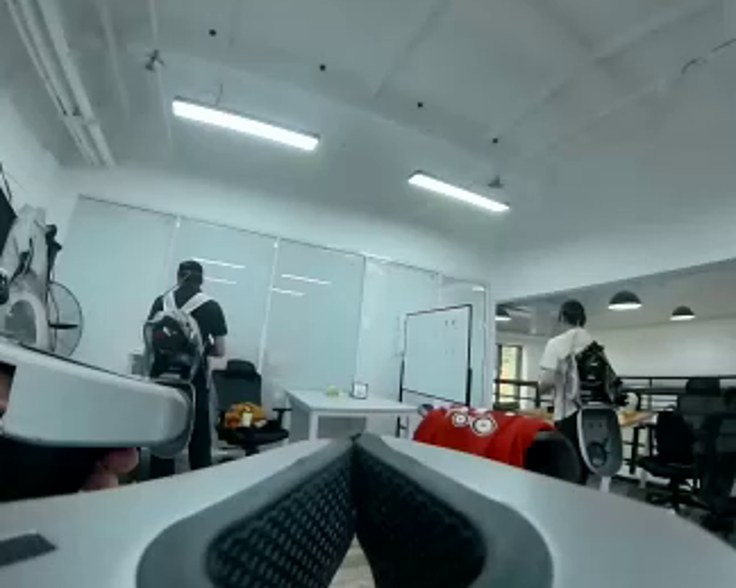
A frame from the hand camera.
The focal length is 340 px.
Question: Depth of point (255,244) from the viewer, in meters? No need to be exact. Digits only.
Answer: 3.7

Question: At what distance from the camera does point (475,180) appear, in meters? No need to be exact. Digits only.
Answer: 4.4

Question: Can you see whether point (325,214) or point (298,32) is farther from the camera?
Answer: point (325,214)

Question: Is point (528,257) in excess of 11 m from the lens? Answer yes or no.
Answer: no

Question: depth check: point (478,37) vs point (378,305), which is farther
Answer: point (378,305)

Question: Measure the straight-line distance from point (298,32) to point (378,305). Use meters. No need to be exact. Digits only.
Answer: 3.2

Question: Report the point-to-point distance between point (478,37) and point (475,180). Use meters. No need to be exact. Digits only.
Answer: 2.2

Question: Not the pixel distance, the real one: how far is point (528,257) from point (325,214), in meters? No need to be exact. Digits only.
Answer: 3.0

